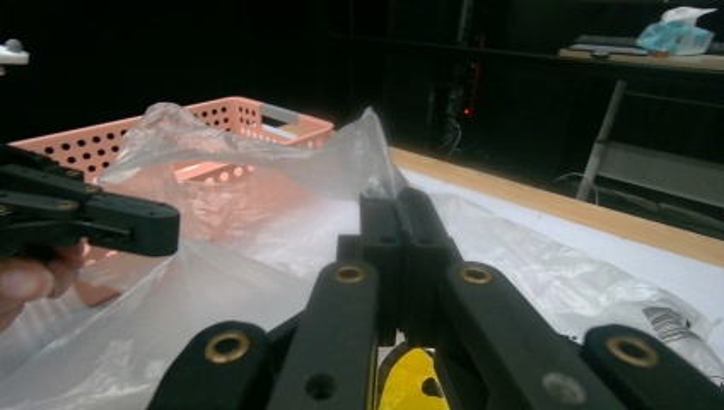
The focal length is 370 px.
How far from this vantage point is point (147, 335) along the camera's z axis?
26.8 cm

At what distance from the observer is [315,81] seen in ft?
5.052

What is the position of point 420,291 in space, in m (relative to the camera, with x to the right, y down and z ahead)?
(0.013, 0.019, 0.081)

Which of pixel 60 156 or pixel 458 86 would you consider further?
pixel 458 86

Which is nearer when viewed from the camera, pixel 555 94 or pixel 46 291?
pixel 46 291

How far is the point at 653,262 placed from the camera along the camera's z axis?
0.335 metres

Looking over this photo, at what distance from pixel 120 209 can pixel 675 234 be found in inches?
19.84

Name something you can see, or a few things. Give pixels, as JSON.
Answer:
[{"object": "peak", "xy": [373, 146]}, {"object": "empty pink mesh basket", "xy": [282, 120]}]

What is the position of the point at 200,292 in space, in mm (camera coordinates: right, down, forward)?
(-131, 72, 301)

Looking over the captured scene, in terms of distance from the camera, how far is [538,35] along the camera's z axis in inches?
67.52

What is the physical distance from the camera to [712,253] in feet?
1.198

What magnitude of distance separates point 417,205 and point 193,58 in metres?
1.151

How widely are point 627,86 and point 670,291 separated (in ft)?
4.556

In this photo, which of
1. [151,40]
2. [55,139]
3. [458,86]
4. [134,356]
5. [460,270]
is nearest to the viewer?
[460,270]

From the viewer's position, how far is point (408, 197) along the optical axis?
10.9 cm

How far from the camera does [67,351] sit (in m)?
0.257

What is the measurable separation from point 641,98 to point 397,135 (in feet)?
3.134

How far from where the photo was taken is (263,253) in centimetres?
33.4
